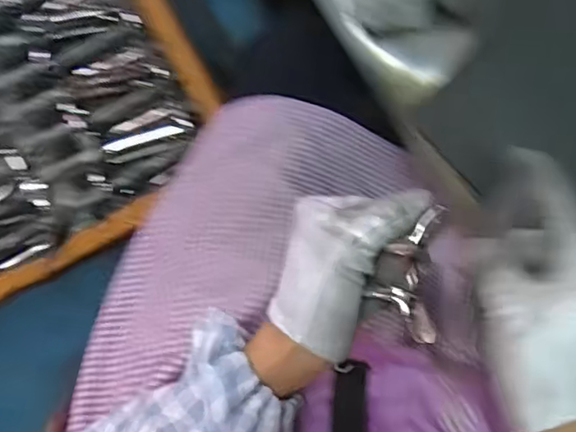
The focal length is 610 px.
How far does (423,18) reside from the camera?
0.38 meters

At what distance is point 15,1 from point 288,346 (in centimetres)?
54.2

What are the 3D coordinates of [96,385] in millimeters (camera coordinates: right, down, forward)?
(-138, 128, 494)

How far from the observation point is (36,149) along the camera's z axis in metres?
0.71

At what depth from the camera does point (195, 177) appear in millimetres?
534

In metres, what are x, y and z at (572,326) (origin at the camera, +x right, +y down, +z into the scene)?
(0.133, 0.052, 0.265)

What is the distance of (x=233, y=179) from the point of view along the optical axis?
1.697ft

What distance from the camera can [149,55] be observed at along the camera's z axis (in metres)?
0.69

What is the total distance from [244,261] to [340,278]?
179mm

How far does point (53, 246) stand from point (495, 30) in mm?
514

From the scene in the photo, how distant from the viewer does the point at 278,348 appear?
333 millimetres

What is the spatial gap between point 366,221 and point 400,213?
0.058ft

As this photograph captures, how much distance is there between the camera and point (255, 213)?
49.8 centimetres

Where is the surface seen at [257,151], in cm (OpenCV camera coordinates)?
(-2.1, -5.3, 52.4)

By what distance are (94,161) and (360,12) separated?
41.4 centimetres

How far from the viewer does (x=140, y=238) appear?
1.746ft

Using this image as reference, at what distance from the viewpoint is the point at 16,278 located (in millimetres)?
709

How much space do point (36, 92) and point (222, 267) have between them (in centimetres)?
33.4
